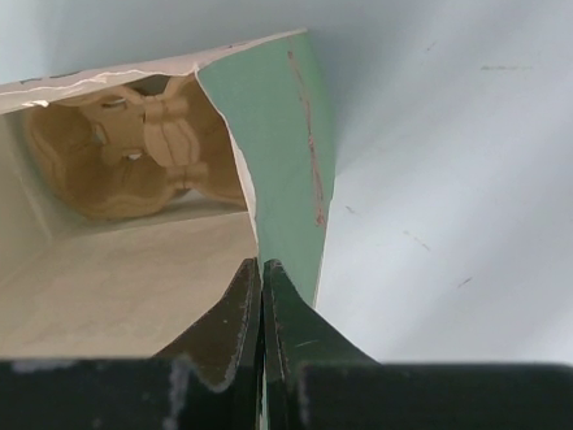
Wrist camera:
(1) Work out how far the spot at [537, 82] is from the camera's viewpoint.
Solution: 34.5 cm
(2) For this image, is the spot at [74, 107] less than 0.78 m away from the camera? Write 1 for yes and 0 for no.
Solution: 1
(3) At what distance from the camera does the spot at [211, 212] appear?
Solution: 36.8 cm
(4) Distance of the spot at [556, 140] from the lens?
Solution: 35.5 cm
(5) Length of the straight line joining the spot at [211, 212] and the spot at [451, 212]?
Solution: 17.6 cm
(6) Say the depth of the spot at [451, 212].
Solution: 37.9 cm
